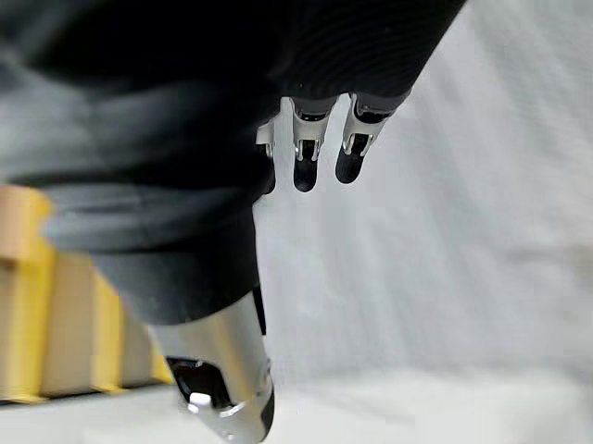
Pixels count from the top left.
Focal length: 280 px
The depth of the spot at pixel (533, 329) is 466 millimeters.
Straight-line distance, the spot at pixel (249, 337) to the spot at pixel (533, 329): 594 millimeters.
The spot at pixel (298, 56) and the spot at pixel (297, 141) are 106 millimeters apart.
The spot at pixel (577, 198) lies at roughly 429 millimeters from the camera.
The estimated depth of the spot at pixel (249, 337) from the camera is 80 millimeters.
Depth comparison of the spot at pixel (298, 56) and the spot at pixel (498, 245): the farther is the spot at pixel (498, 245).
Along the camera's viewing axis, the spot at pixel (297, 141) is 162 millimeters out.
